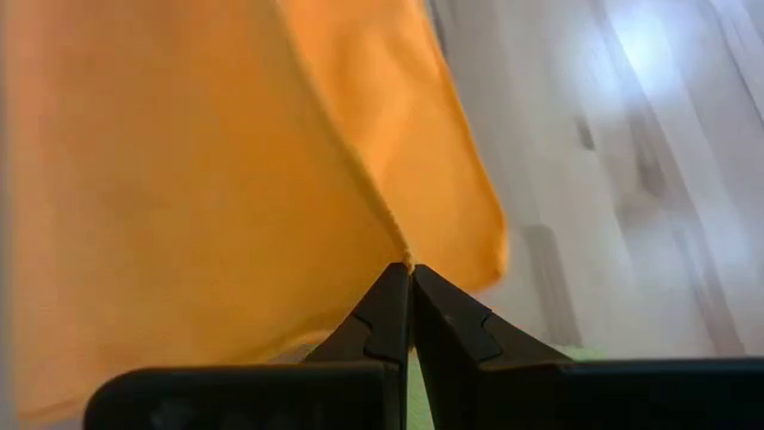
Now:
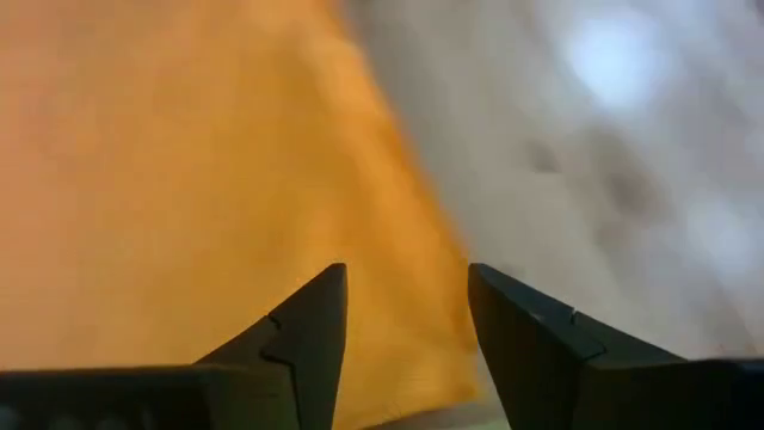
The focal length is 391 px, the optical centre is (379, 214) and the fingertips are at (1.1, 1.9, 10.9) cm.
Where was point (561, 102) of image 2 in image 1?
[604, 82]
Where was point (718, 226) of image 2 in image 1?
[720, 220]
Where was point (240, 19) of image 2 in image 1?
out of view
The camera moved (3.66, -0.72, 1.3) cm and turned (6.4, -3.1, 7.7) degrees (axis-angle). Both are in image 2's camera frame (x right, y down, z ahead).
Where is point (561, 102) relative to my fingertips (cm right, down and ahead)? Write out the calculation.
Match in image 1: (604, 82)
Lens distortion: small
Without the rotation = (604, 82) rotated by (-6.4, 3.1, -7.7) degrees = (607, 96)
Shift in x = 607 − 561 = 46 px
Pixels from centre = 607 − 379 = 228 px
Depth = (focal length × move right − pixels from centre × move ahead) / shift = (391 × 3.66 − 228 × 1.3) / 46 = (1431.06 − 296.4) / 46 = 1134.66 / 46 = 24.7 cm
Right of the camera ≈ 11.6 cm
Down from the camera ≈ -7.1 cm
Offset = (right, down, depth) − fingertips = (11.6, -7.1, 24.7) − (1.1, 1.9, 10.9) = (10.5, -9.0, 13.8) cm
Between the fingers? no
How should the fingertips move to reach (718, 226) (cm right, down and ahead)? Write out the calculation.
Match in image 1: (720, 220)
Lens distortion: small
Without the rotation = (720, 220) rotated by (-6.4, 3.1, -7.7) degrees = (760, 215)
Shift in x = 760 − 718 = 42 px
Pixels from centre = 760 − 379 = 381 px
Depth = (focal length × move right − pixels from centre × move ahead) / shift = (391 × 3.66 − 381 × 1.3) / 42 = (1431.06 − 495.3) / 42 = 935.76 / 42 = 22.3 cm
Right of the camera ≈ 19.6 cm
Down from the camera ≈ 0.7 cm
Offset = (right, down, depth) − fingertips = (19.6, 0.7, 22.3) − (1.1, 1.9, 10.9) = (18.5, -1.2, 11.4) cm
Between the fingers? no
